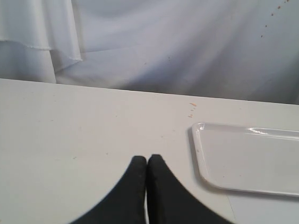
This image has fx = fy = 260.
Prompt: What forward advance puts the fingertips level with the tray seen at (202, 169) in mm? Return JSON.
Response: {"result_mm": 277}

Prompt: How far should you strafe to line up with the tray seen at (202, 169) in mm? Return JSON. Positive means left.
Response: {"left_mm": -93}

